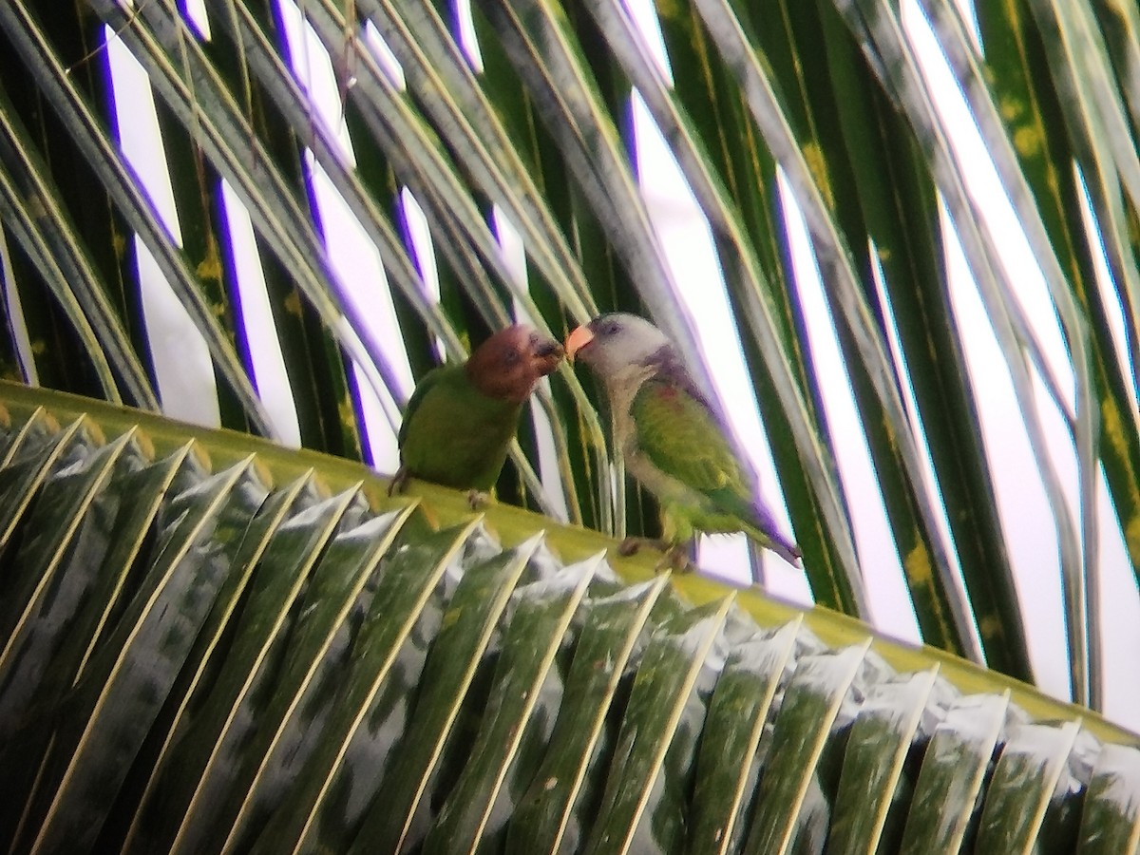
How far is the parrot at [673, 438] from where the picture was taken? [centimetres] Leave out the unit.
68.3
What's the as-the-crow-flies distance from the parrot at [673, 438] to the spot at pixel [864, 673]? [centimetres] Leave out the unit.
20.5
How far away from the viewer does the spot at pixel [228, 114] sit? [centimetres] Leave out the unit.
55.5
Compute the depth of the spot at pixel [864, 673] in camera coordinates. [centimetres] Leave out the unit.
50.6
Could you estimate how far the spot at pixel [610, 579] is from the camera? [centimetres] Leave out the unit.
52.8
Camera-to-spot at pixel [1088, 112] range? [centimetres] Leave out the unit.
45.4
